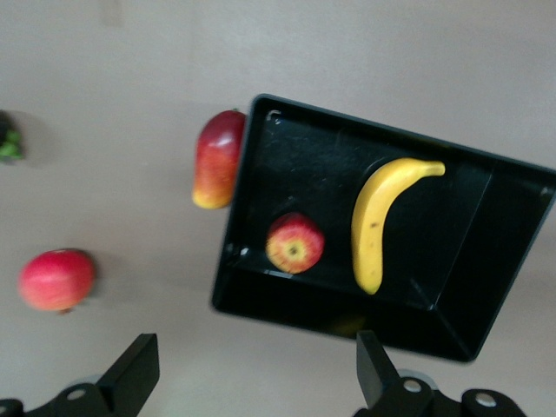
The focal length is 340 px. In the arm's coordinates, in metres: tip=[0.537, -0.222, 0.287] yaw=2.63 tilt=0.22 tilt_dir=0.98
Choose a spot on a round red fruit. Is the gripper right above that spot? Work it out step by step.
Round red fruit: at (56, 279)
Where the gripper would land: (276, 192)
Gap right in the image ≈ -0.271 m
Gap up in the image ≈ -0.090 m
Image right, in the arm's axes = (cos(yaw), sin(yaw)) = (cos(2.63), sin(2.63)) = (-0.872, 0.490)
Image up, in the arm's axes = (-sin(yaw), cos(yaw)) = (-0.490, -0.872)
Move = gap right · image right + gap up · image up = -0.271 · (-0.872, 0.490) + (-0.090) · (-0.490, -0.872) = (0.280, -0.054) m
New position = tip + move = (0.537, -0.222) + (0.280, -0.054) = (0.817, -0.276) m
Distance to move = √(0.280² + (-0.054)²) = 0.285 m
Lined up (within 0.02 m)? 0.285 ≥ 0.02, so no
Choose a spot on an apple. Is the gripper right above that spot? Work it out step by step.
Apple: at (294, 244)
Where the gripper would land: (276, 192)
Gap right in the image ≈ 0.023 m
Gap up in the image ≈ -0.047 m
Image right, in the arm's axes = (cos(yaw), sin(yaw)) = (cos(2.63), sin(2.63)) = (-0.872, 0.490)
Image up, in the arm's axes = (-sin(yaw), cos(yaw)) = (-0.490, -0.872)
Move = gap right · image right + gap up · image up = 0.023 · (-0.872, 0.490) + (-0.047) · (-0.490, -0.872) = (0.003, 0.052) m
New position = tip + move = (0.537, -0.222) + (0.003, 0.052) = (0.540, -0.170) m
Distance to move = √(0.003² + 0.052²) = 0.052 m
Lined up (within 0.02 m)? 0.052 ≥ 0.02, so no
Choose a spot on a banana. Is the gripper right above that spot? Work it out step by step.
Banana: at (381, 221)
Where the gripper would land: (276, 192)
Gap right in the image ≈ 0.131 m
Gap up in the image ≈ -0.031 m
Image right, in the arm's axes = (cos(yaw), sin(yaw)) = (cos(2.63), sin(2.63)) = (-0.872, 0.490)
Image up, in the arm's axes = (-sin(yaw), cos(yaw)) = (-0.490, -0.872)
Move = gap right · image right + gap up · image up = 0.131 · (-0.872, 0.490) + (-0.031) · (-0.490, -0.872) = (-0.099, 0.091) m
New position = tip + move = (0.537, -0.222) + (-0.099, 0.091) = (0.438, -0.131) m
Distance to move = √((-0.099)² + 0.091²) = 0.134 m
Lined up (within 0.02 m)? 0.134 ≥ 0.02, so no
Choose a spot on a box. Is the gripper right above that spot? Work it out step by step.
Box: at (287, 305)
Where the gripper would land: (276, 192)
Gap right in the image ≈ 0.012 m
Gap up in the image ≈ -0.128 m
Image right, in the arm's axes = (cos(yaw), sin(yaw)) = (cos(2.63), sin(2.63)) = (-0.872, 0.490)
Image up, in the arm's axes = (-sin(yaw), cos(yaw)) = (-0.490, -0.872)
Move = gap right · image right + gap up · image up = 0.012 · (-0.872, 0.490) + (-0.128) · (-0.490, -0.872) = (0.052, 0.117) m
New position = tip + move = (0.537, -0.222) + (0.052, 0.117) = (0.589, -0.105) m
Distance to move = √(0.052² + 0.117²) = 0.128 m
Lined up (within 0.02 m)? 0.128 ≥ 0.02, so no
